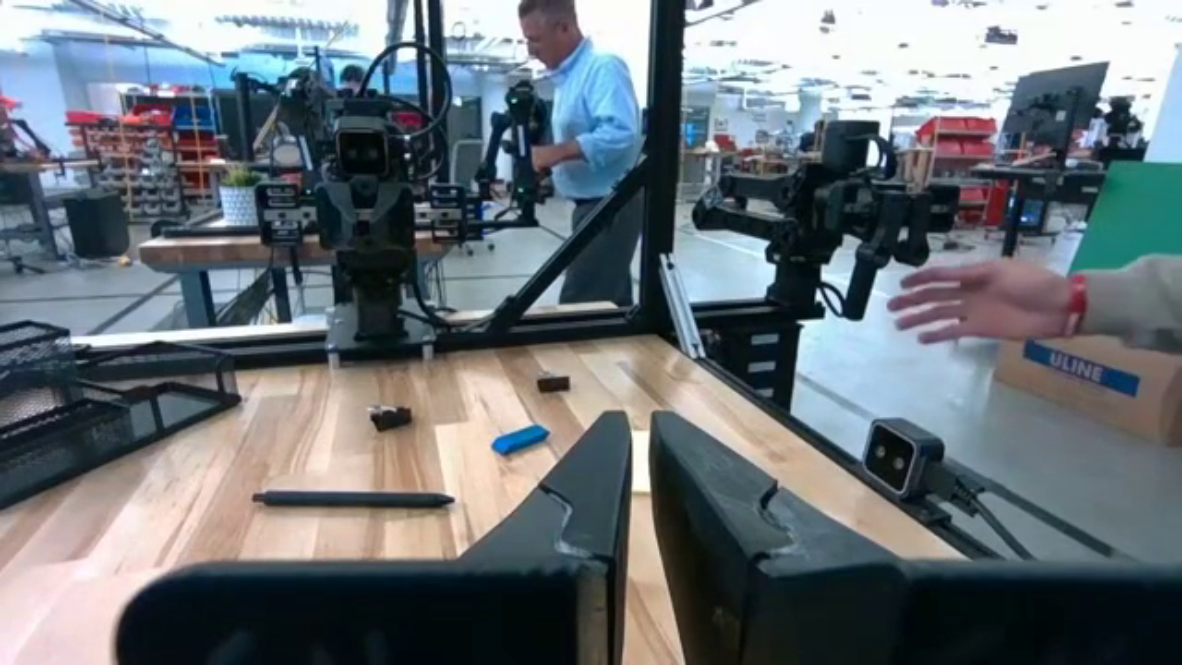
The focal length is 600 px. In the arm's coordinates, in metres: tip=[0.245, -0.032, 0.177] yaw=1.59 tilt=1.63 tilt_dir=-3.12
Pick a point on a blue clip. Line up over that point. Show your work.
Blue clip: at (527, 436)
Where the gripper would land: below the picture
Offset right in the picture ≈ -0.068 m
Offset up in the picture ≈ 0.378 m
Picture right, in the arm's axes = (cos(yaw), sin(yaw)) = (cos(1.59), sin(1.59)) = (-0.019, 1.000)
Picture up, in the arm's axes = (-sin(yaw), cos(yaw)) = (-1.000, -0.019)
Move = offset right × picture right + offset up × picture up = -0.068 × (-0.019, 1.000) + 0.378 × (-1.000, -0.019) = (-0.377, -0.075) m
Target = tip + move = (0.245, -0.032) + (-0.377, -0.075) = (-0.132, -0.107) m
Length of the move = √((-0.377)² + (-0.075)²) = 0.384 m
Lined up before the move (within 0.02 m)? 0.384 ≥ 0.02, so no
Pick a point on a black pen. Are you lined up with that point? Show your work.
Black pen: at (285, 499)
Where the gripper would land: below the picture
Offset right in the picture ≈ -0.232 m
Offset up in the picture ≈ 0.279 m
Picture right, in the arm's axes = (cos(yaw), sin(yaw)) = (cos(1.59), sin(1.59)) = (-0.019, 1.000)
Picture up, in the arm's axes = (-sin(yaw), cos(yaw)) = (-1.000, -0.019)
Move = offset right × picture right + offset up × picture up = -0.232 × (-0.019, 1.000) + 0.279 × (-1.000, -0.019) = (-0.275, -0.237) m
Target = tip + move = (0.245, -0.032) + (-0.275, -0.237) = (-0.030, -0.269) m
Length of the move = √((-0.275)² + (-0.237)²) = 0.363 m
Lined up (within 0.02 m)? 0.363 ≥ 0.02, so no
